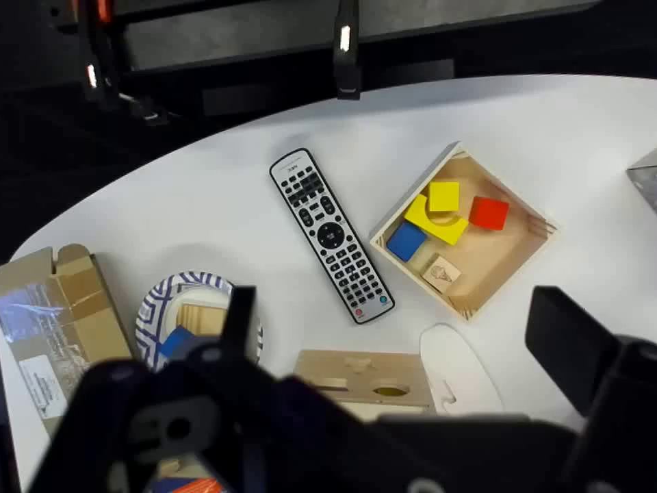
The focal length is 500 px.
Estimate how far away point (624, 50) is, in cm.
114.7
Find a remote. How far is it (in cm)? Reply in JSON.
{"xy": [297, 177], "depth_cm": 55.6}
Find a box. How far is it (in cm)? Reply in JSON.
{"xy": [48, 293], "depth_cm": 55.0}
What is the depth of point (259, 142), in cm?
56.7
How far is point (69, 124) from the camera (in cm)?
134.2
